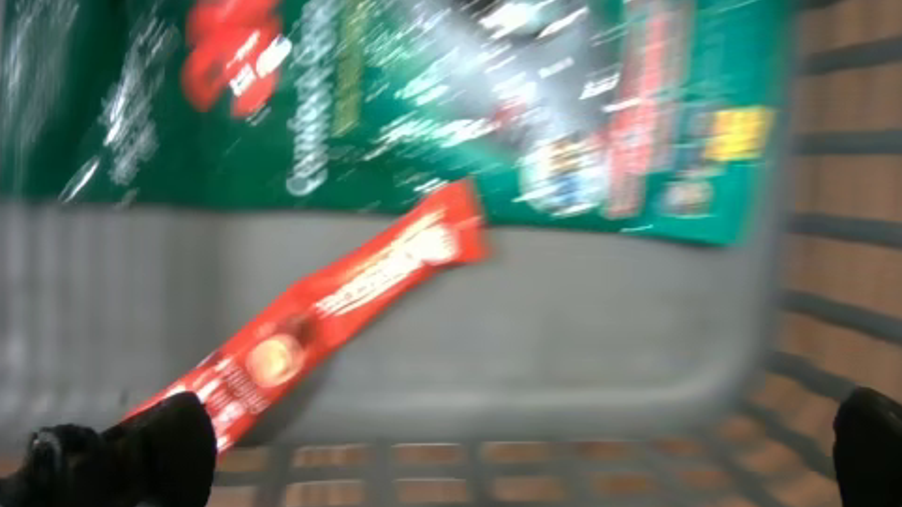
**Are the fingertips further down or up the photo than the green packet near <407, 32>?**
Down.

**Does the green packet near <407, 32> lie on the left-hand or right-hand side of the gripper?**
Left.

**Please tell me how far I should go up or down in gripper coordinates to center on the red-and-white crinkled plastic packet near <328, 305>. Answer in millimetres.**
Down by 68 millimetres.

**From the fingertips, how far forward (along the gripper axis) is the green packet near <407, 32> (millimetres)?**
Approximately 170 millimetres.

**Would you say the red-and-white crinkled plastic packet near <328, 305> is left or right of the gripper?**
Left.

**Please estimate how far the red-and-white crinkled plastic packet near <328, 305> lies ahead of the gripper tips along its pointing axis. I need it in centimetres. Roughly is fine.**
Approximately 13 centimetres.

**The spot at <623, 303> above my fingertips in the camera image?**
Yes.

